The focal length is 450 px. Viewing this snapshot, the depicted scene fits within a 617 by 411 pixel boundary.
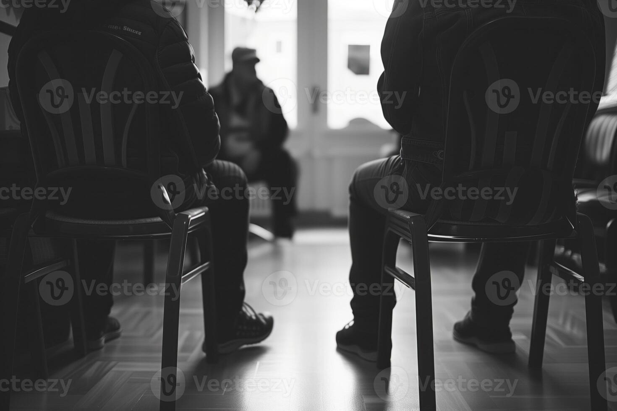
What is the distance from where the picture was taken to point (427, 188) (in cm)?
103

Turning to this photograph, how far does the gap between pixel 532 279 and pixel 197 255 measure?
1.70 m

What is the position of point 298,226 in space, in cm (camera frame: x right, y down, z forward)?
(-9, 19, 405)

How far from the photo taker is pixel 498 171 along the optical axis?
3.04ft

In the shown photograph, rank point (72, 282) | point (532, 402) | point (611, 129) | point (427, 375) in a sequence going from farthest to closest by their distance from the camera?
point (611, 129)
point (72, 282)
point (532, 402)
point (427, 375)

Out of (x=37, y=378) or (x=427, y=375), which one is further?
(x=37, y=378)

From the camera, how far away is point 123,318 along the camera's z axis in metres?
1.70

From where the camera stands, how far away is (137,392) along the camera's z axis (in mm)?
1132

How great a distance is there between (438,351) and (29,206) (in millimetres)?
1268

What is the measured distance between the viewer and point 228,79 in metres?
2.87

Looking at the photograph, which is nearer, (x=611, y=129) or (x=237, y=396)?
(x=237, y=396)

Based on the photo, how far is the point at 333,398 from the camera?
1.09m

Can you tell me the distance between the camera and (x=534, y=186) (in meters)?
0.95

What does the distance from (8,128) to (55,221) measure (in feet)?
1.78

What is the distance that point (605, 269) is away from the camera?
1.64 m

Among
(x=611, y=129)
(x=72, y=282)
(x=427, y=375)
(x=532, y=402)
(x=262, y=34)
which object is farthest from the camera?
(x=262, y=34)

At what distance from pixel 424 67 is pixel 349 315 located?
3.42 feet

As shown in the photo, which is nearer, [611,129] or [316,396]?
[316,396]

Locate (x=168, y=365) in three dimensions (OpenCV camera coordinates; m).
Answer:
(-0.29, 0.33, 0.94)

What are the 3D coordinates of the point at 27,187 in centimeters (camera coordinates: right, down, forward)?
(-78, -5, 126)

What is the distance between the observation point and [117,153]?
991 millimetres

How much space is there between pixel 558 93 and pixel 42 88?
1.08 m

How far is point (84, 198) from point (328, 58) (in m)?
3.64
